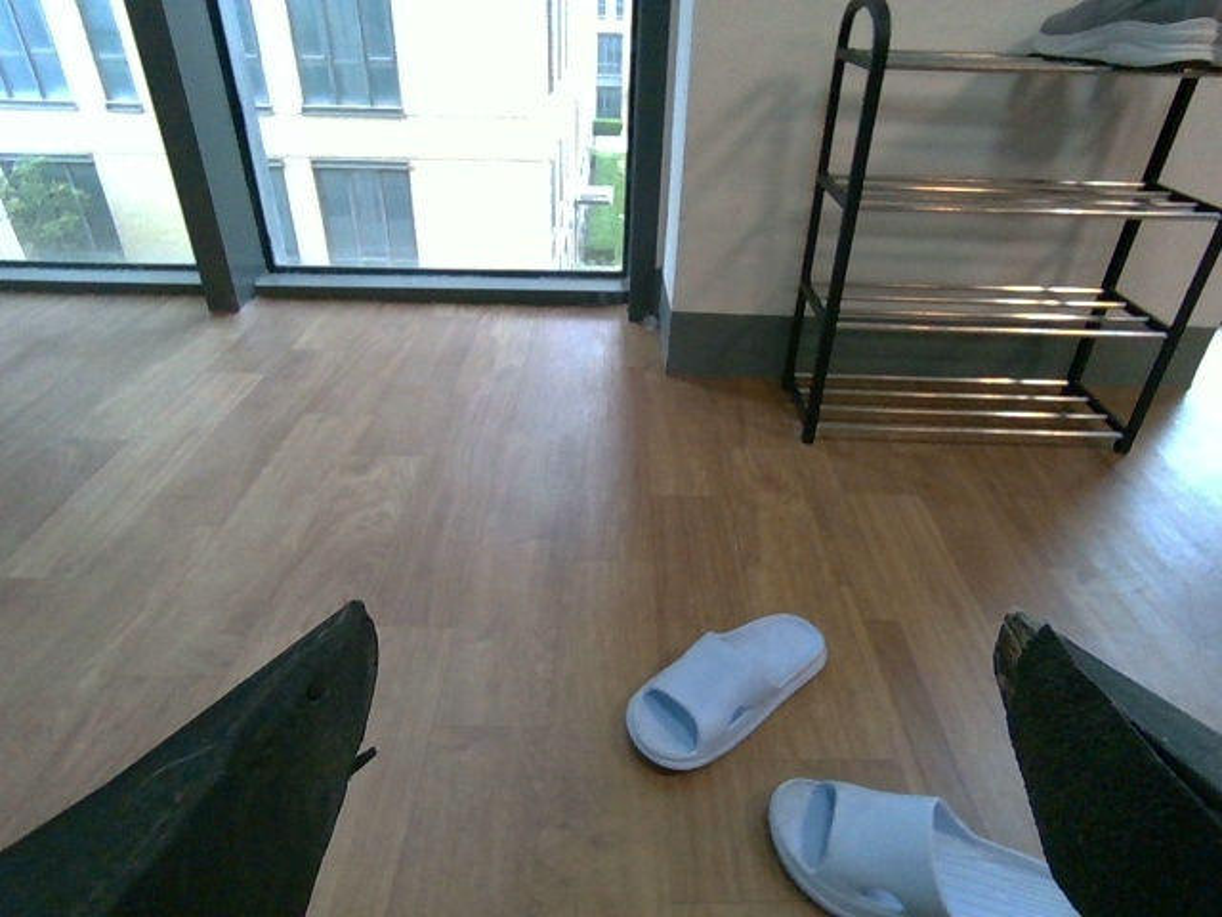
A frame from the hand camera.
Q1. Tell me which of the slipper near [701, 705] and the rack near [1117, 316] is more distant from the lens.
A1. The rack

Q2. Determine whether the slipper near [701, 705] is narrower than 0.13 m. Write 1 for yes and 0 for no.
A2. 1

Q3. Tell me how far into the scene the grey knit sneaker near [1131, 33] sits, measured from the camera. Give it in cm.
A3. 83.3 cm

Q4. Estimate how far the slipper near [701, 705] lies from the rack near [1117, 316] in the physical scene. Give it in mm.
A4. 997 mm

